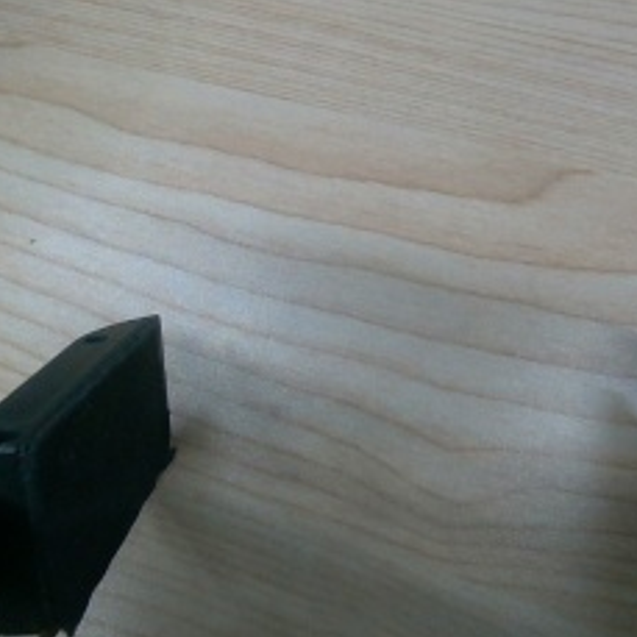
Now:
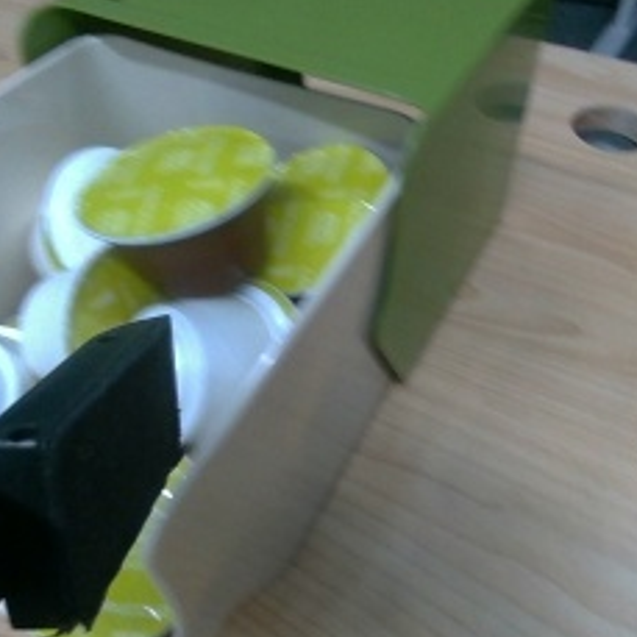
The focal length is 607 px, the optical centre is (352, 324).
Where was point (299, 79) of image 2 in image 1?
out of view
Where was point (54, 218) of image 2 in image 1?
out of view
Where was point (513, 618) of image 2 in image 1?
[4, 159]
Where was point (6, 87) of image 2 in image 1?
out of view
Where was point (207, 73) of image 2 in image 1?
out of view
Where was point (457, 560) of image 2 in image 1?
out of view
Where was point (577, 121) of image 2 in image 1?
out of view
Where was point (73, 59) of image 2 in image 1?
out of view
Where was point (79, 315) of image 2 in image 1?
out of view
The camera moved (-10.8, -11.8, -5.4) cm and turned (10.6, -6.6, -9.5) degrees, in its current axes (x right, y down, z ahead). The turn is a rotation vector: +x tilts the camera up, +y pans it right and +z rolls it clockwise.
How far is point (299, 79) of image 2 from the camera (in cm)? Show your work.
Match in image 1: out of view, so can't triangulate
Depth ≈ 18.6 cm
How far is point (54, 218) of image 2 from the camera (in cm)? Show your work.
Match in image 1: out of view, so can't triangulate
Depth ≈ 18.8 cm
